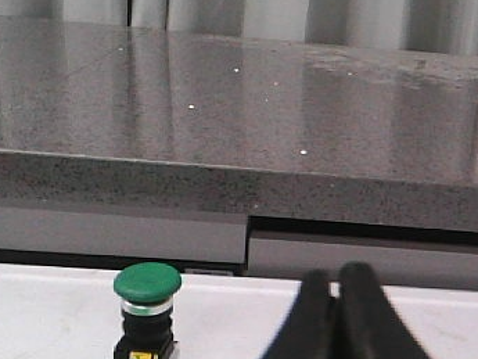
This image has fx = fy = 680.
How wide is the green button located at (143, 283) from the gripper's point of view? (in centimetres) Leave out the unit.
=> 3.7
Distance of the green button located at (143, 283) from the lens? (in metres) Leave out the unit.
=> 0.395
